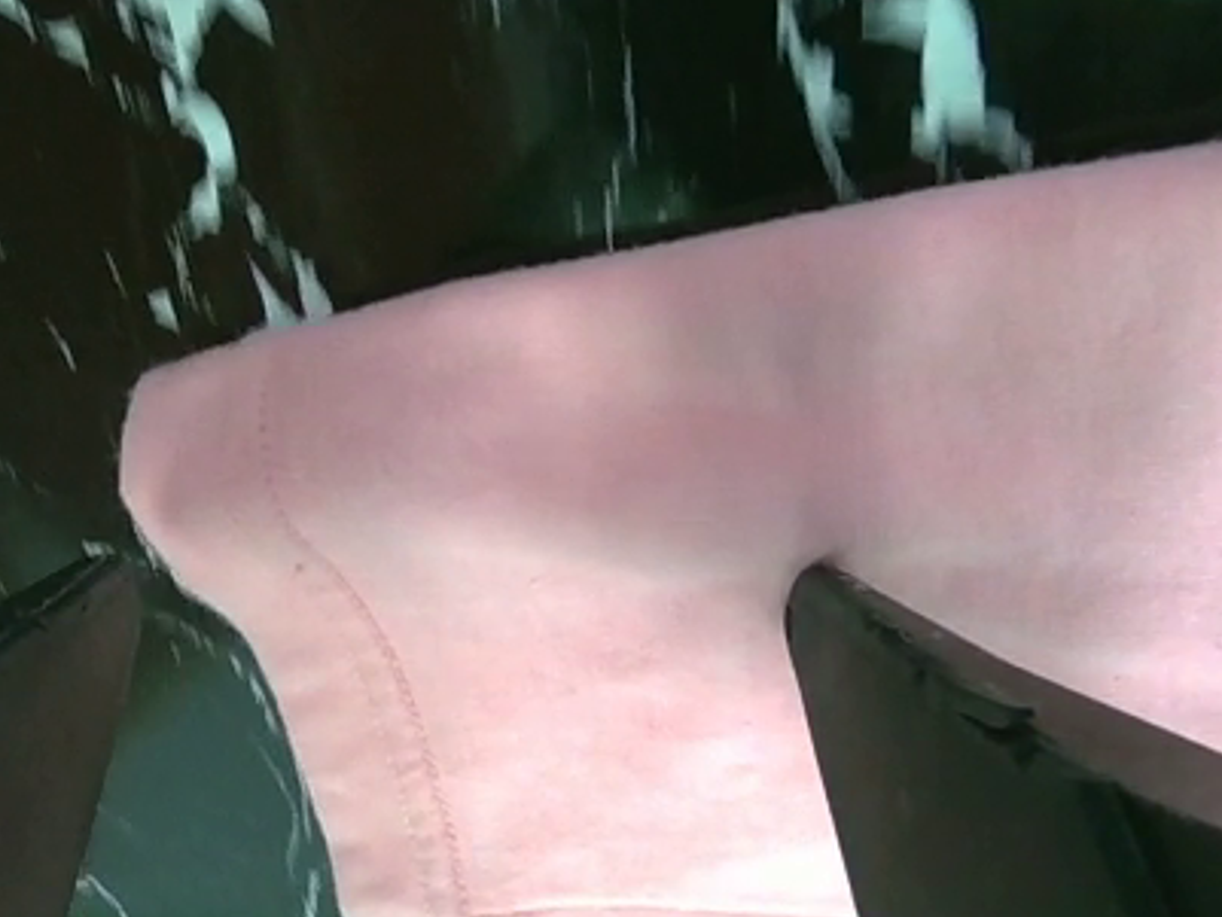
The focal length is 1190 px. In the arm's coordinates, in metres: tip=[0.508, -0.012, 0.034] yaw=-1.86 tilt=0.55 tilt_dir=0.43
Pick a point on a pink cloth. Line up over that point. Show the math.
Pink cloth: at (1113, 415)
Going straight down, the gripper lands at: (486, 556)
Error right in the picture ≈ 0.068 m
Error up in the picture ≈ 0.033 m
Picture right, in the arm's axes = (cos(yaw), sin(yaw)) = (cos(-1.86), sin(-1.86)) = (-0.285, -0.958)
Picture up, in the arm's axes = (-sin(yaw), cos(yaw)) = (0.958, -0.285)
Move = error right * picture right + error up * picture up = 0.068 * (-0.285, -0.958) + 0.033 * (0.958, -0.285) = (0.012, -0.075) m
Goal = tip + move = (0.508, -0.012) + (0.012, -0.075) = (0.520, -0.087) m
Length of the move = sqrt(0.012^2 + (-0.075)^2) = 0.076 m
Already lined up (within 0.02 m)? 0.076 >= 0.02, so no
